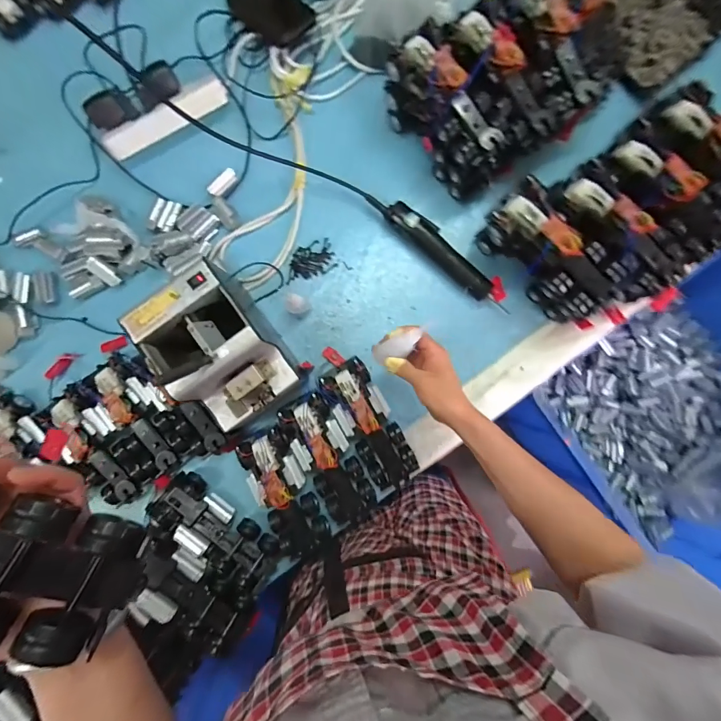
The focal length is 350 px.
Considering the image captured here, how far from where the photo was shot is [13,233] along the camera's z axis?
53.5 cm

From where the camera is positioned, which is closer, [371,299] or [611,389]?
[371,299]

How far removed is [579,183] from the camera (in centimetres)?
44.4

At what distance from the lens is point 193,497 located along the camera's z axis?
0.51 metres

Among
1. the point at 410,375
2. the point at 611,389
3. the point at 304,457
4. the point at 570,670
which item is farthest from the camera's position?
the point at 611,389

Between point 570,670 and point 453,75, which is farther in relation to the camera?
point 453,75

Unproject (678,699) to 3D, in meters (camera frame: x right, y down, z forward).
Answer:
(0.145, 0.154, 0.159)

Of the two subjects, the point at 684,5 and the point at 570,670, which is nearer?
the point at 570,670

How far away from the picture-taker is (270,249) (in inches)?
21.74

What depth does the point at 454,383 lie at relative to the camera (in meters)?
0.40

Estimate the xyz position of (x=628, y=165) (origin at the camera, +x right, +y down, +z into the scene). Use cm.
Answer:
(32.9, -24.0, 42.9)

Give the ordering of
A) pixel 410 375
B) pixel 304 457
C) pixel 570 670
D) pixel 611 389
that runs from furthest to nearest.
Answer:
pixel 611 389 → pixel 304 457 → pixel 410 375 → pixel 570 670

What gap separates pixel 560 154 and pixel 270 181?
1.533ft

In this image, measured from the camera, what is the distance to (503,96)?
46.2 cm

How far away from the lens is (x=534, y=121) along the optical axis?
0.46 metres

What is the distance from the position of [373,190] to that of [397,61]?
0.571 feet

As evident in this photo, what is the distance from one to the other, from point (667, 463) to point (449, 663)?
85.2 centimetres

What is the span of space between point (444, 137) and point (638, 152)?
239 mm

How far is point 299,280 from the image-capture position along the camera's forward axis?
0.55 metres

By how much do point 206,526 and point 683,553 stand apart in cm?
97.0

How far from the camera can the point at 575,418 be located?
0.86 m

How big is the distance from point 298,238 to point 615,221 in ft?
1.41

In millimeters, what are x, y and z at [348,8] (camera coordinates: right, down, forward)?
(-19, -549, 544)
